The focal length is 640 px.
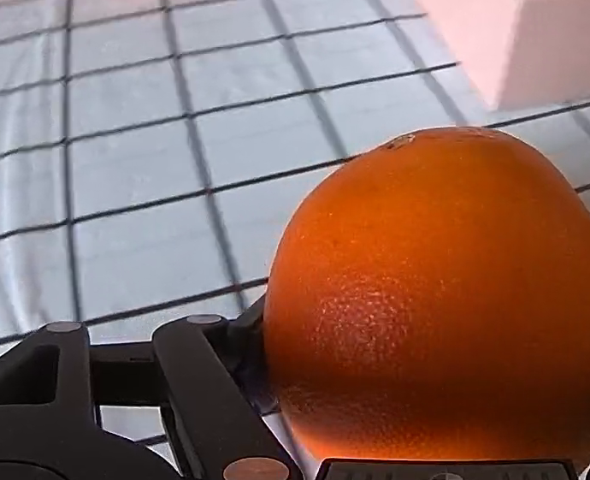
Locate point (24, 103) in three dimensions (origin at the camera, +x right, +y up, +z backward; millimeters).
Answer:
(-110, 49, -235)

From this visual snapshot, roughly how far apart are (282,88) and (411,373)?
159 mm

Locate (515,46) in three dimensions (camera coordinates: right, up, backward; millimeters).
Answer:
(75, 66, -203)

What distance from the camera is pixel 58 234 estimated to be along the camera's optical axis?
0.638 feet

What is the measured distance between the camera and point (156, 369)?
0.307ft

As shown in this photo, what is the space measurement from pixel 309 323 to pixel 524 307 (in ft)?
0.119

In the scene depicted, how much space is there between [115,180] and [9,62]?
3.76 inches

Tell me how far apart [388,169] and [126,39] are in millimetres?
190

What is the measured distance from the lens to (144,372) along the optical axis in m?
0.095

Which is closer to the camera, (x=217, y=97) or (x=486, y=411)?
(x=486, y=411)

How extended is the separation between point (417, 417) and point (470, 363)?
1.3 cm

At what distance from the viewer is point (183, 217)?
19.8 centimetres

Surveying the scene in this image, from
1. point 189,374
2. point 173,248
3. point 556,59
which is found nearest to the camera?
point 189,374

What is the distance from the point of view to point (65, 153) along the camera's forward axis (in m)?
0.217

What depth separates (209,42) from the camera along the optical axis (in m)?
0.258

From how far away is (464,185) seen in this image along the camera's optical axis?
10.4 centimetres

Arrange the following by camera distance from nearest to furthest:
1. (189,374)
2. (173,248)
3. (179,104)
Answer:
(189,374), (173,248), (179,104)

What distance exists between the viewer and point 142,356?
0.098 meters

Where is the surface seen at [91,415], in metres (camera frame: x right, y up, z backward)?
(-0.027, -0.023, -0.077)

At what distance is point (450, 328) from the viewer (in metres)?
0.100

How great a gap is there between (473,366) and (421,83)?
162 millimetres

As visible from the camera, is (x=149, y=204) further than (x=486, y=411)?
Yes

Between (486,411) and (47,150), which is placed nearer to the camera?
(486,411)
